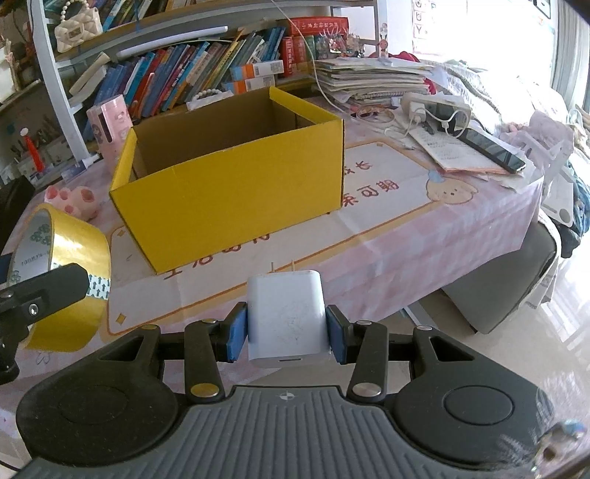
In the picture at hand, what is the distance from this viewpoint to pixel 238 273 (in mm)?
284

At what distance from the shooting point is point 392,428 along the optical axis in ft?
0.14

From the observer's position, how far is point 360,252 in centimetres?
28.8

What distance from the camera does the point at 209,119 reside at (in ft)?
1.30

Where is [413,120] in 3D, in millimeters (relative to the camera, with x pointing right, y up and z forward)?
(278, 266, 502)

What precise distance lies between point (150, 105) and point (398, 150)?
0.66 metres

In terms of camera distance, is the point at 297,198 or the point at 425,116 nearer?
the point at 297,198

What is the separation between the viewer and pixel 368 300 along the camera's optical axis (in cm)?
32.6

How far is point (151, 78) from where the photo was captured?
58.7 cm

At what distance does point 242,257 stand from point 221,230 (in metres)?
0.04

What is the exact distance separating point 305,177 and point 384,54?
74.3 centimetres

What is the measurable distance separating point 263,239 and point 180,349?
0.23m

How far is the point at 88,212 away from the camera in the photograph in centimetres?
37.5

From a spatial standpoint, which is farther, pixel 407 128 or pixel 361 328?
pixel 407 128

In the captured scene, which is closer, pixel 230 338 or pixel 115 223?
pixel 230 338

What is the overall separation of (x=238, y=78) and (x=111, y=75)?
1.198ft

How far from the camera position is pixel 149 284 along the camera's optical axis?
28.4cm

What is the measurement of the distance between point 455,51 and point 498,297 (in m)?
1.35

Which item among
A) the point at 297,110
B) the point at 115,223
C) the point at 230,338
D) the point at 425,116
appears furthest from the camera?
the point at 425,116

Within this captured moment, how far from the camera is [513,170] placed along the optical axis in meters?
0.36

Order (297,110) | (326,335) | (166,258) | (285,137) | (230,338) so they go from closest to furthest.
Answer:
1. (230,338)
2. (326,335)
3. (285,137)
4. (166,258)
5. (297,110)

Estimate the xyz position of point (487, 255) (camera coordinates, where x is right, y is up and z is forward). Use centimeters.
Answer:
(39.1, -2.3, 42.5)

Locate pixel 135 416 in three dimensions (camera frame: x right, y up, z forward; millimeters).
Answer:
(-30, -35, 41)
